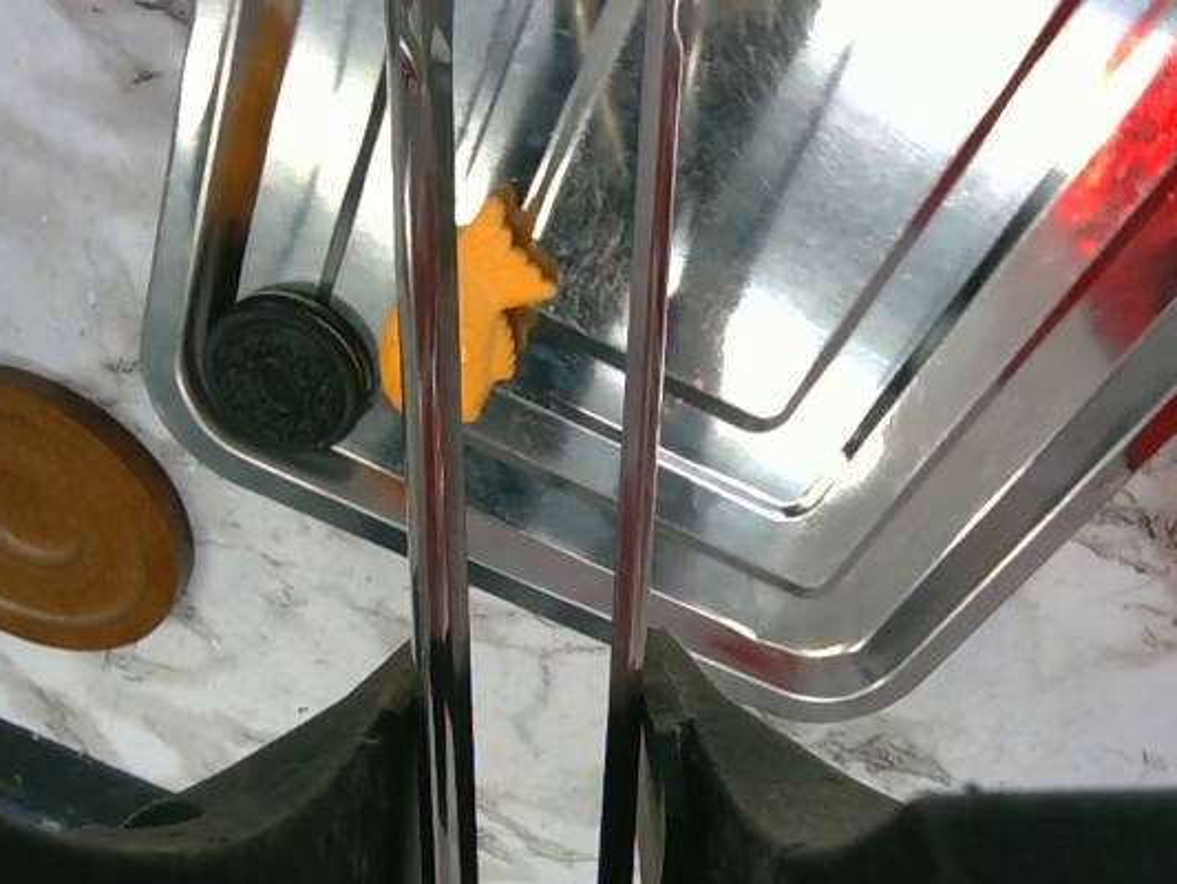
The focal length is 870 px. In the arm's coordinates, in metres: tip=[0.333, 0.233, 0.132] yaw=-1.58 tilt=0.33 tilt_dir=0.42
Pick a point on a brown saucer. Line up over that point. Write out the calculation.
Brown saucer: at (14, 496)
Going straight down, the gripper lands at: (607, 379)
Error right in the image ≈ -0.199 m
Error up in the image ≈ -0.051 m
Image right, in the arm's axes = (cos(yaw), sin(yaw)) = (cos(-1.58), sin(-1.58)) = (-0.009, -1.000)
Image up, in the arm's axes = (-sin(yaw), cos(yaw)) = (1.000, -0.009)
Move = error right · image right + error up · image up = -0.199 · (-0.009, -1.000) + (-0.051) · (1.000, -0.009) = (-0.049, 0.199) m
Goal = tip + move = (0.333, 0.233) + (-0.049, 0.199) = (0.284, 0.432) m
Distance to move = √((-0.049)² + 0.199²) = 0.205 m
Already lined up (within 0.02 m)? 0.205 ≥ 0.02, so no
